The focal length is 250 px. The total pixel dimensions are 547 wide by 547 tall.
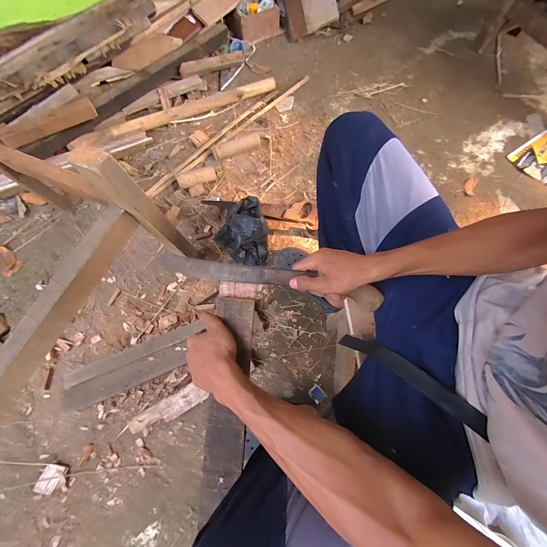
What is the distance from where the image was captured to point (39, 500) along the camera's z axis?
2.034ft

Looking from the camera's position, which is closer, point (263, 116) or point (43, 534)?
point (43, 534)

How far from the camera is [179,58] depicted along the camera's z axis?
0.957m

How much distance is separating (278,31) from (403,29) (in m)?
0.642

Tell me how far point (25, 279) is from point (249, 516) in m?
0.978

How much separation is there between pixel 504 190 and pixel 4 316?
180.7 centimetres

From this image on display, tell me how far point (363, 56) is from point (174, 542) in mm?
1886

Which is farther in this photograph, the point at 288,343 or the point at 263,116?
the point at 263,116

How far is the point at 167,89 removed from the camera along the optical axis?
0.965 meters

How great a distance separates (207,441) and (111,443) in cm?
47.2

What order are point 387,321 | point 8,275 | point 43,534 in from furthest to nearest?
1. point 8,275
2. point 43,534
3. point 387,321

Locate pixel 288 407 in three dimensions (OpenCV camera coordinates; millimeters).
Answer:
(18, 160, 296)

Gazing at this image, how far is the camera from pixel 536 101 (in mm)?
1158

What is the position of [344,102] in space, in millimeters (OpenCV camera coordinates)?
(308, -742, 1077)

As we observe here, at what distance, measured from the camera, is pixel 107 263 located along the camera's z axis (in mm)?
504

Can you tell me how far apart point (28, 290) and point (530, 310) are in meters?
1.209

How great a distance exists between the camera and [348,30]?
121.8cm

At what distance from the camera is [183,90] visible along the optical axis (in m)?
0.998

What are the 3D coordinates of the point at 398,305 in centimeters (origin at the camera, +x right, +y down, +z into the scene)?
(20.1, 5.2, 39.9)

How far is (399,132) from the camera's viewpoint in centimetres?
105.9

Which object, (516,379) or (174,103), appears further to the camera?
(174,103)

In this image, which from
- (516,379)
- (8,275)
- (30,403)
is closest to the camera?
(516,379)

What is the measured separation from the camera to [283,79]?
3.568 feet
